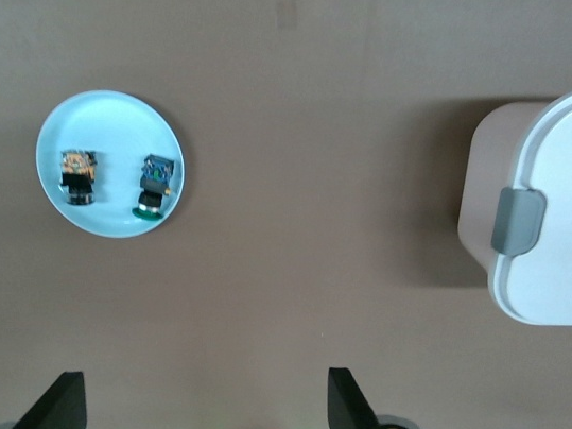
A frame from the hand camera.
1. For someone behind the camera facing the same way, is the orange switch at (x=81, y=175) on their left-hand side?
yes
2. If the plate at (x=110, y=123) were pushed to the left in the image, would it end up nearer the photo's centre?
no
